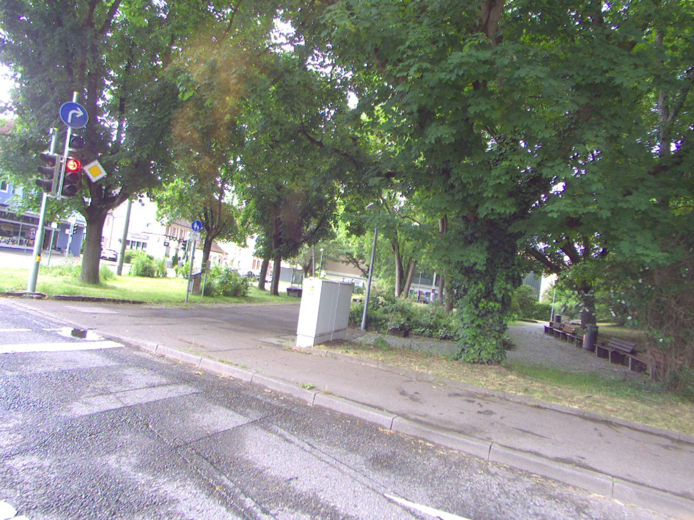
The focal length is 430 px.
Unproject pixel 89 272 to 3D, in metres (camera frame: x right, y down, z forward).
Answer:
(-9.34, 0.44, 15.38)

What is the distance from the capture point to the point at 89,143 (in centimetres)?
1376

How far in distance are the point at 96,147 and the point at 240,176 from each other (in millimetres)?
13099

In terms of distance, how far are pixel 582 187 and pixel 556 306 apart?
178 ft

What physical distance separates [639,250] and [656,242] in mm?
1150

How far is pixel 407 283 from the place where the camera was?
138 feet

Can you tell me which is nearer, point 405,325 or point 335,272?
point 405,325

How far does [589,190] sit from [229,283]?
1784cm

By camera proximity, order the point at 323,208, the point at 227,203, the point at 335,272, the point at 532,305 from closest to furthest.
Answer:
the point at 323,208
the point at 227,203
the point at 532,305
the point at 335,272

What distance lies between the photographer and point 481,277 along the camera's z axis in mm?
8574

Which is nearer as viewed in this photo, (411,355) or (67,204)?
(411,355)

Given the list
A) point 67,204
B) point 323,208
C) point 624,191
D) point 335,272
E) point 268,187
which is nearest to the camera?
point 624,191

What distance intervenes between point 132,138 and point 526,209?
33.4ft

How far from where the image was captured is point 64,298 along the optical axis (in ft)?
35.9

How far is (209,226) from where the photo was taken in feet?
103

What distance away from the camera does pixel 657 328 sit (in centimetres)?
807

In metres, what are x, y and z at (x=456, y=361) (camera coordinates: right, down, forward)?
(2.22, 1.99, 8.70)

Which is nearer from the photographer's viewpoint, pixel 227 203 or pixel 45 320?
pixel 45 320

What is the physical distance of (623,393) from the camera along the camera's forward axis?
779 centimetres

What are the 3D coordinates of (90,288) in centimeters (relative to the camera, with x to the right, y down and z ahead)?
(-878, 96, 1447)

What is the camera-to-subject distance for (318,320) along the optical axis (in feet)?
27.3

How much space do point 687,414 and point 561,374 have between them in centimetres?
292

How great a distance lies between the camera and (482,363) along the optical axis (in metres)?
8.44
